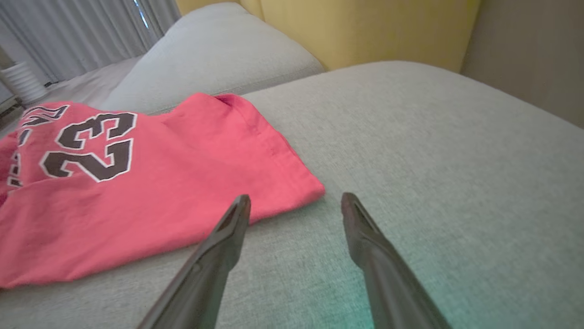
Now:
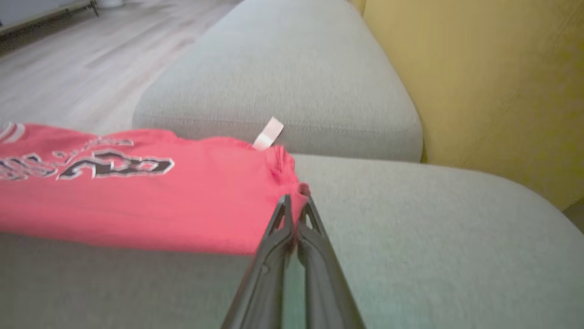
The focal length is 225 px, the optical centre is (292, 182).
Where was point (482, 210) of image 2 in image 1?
[352, 73]
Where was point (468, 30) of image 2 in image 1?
out of view
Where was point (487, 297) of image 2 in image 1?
[352, 98]
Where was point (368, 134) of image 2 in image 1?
[279, 78]
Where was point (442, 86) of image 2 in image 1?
[321, 29]
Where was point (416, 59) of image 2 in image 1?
[302, 23]
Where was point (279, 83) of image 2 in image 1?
[200, 70]
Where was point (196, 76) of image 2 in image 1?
[132, 89]
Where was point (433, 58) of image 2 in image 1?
[309, 15]
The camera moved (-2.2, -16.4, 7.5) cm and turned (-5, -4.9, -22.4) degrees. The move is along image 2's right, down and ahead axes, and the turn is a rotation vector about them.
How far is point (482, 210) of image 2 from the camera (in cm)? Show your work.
In image 1: (352, 73)
Lens distortion: small
Corrected for the turn = (352, 73) rotated by (5, 4.9, 22.4) degrees = (420, 82)
Shift in y = 82 − 210 = -128 px
Pixels from centre = 82 − 182 = -100 px
Depth = (focal length × move down − pixels from centre × move ahead) ÷ shift = (225 × (-16.4) − (-100) × 7.5) ÷ (-128) = (-3690 − (-750)) ÷ (-128) = -2940 ÷ (-128) = 23.0 cm
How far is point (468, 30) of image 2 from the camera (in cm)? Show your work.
In image 1: out of view, so can't triangulate
Estimated depth ≈ 34.3 cm
